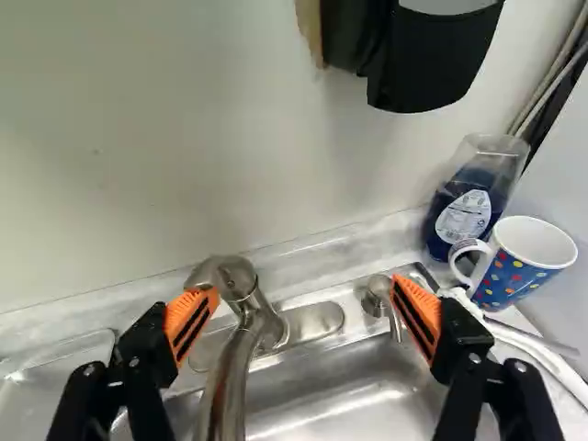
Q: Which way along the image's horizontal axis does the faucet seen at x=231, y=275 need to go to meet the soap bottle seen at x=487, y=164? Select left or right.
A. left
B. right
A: B. right
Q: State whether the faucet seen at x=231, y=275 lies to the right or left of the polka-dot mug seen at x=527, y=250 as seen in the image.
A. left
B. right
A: A. left
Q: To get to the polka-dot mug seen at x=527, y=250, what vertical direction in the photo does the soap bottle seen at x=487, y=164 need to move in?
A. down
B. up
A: A. down
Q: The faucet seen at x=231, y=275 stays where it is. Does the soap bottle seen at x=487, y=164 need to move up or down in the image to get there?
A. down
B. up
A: A. down
